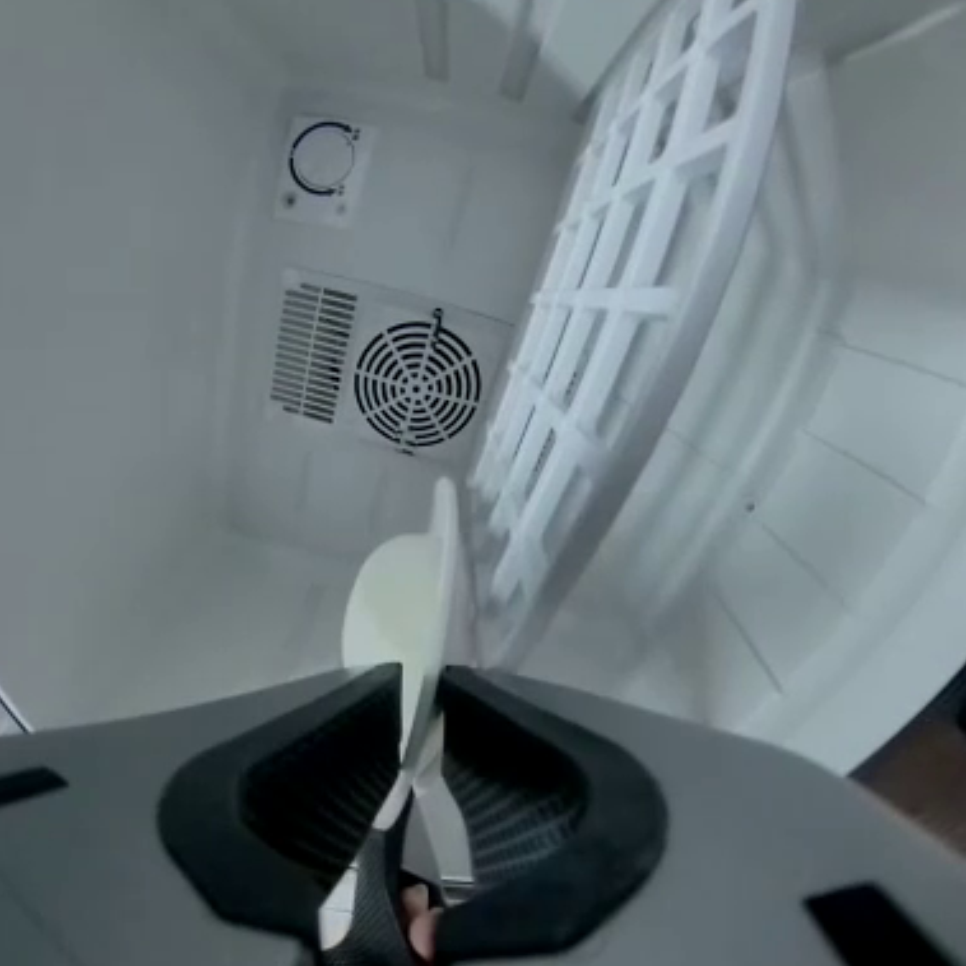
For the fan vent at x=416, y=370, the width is 7.9 cm.
